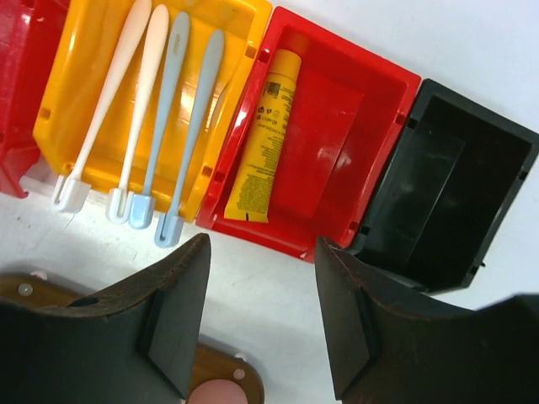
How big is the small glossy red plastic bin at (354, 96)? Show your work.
True size ~ 17.5 cm
Edges: (271, 246), (348, 42)
Apparent size = sqrt((348 - 271)**2 + (246 - 42)**2) = 218 px
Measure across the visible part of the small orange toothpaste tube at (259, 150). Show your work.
True size ~ 14.6 cm
Edges: (245, 220), (281, 50)
Apparent size = sqrt((281 - 245)**2 + (220 - 50)**2) = 174 px
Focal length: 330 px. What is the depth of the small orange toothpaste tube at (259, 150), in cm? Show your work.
Distance from the camera = focal length * true size / apparent size = 330 * 14.6 / 174 = 27.7 cm
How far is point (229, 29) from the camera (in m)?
0.278
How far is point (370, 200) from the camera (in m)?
0.262
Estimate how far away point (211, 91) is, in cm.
28.3
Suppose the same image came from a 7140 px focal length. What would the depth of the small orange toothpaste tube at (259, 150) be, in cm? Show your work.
Distance from the camera = focal length * true size / apparent size = 7140 * 14.6 / 174 = 599.1 cm
